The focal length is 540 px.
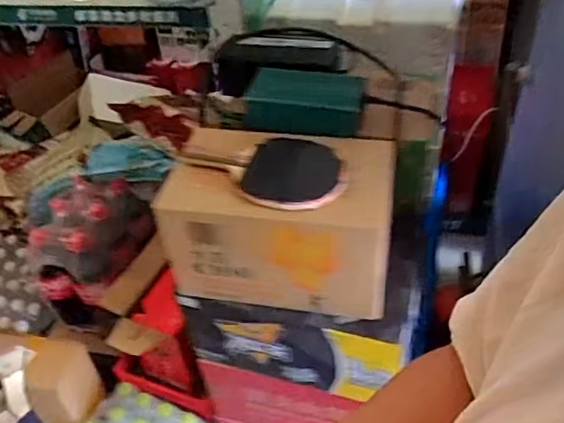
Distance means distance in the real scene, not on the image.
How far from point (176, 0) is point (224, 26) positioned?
114 millimetres

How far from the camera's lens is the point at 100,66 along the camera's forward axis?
8.532ft

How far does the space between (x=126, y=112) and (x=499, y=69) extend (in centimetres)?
115.1

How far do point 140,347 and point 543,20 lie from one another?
1.099 meters

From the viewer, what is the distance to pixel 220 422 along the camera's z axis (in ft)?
4.058

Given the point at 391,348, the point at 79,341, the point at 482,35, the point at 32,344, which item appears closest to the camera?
the point at 391,348

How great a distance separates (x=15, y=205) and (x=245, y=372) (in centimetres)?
116.4

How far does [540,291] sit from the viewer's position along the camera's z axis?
0.275m

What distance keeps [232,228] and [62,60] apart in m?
1.967

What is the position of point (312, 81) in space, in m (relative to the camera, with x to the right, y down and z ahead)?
(0.049, -0.211, 0.890)

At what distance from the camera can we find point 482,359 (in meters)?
0.341

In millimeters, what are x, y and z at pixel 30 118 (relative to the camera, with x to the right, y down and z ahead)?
(-986, -363, 2146)

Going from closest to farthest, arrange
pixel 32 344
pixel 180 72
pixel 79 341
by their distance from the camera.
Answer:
pixel 32 344, pixel 79 341, pixel 180 72

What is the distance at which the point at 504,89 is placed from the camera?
1594 millimetres

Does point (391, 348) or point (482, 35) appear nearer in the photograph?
point (391, 348)

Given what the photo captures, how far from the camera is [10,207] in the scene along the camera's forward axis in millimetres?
1836

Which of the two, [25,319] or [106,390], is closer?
[106,390]

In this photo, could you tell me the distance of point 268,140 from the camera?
2.800 feet

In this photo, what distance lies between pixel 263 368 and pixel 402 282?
303 mm

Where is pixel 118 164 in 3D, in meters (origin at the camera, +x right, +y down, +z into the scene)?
(-0.407, -0.117, 1.359)

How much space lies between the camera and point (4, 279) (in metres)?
1.659

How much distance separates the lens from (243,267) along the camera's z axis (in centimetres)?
83.8
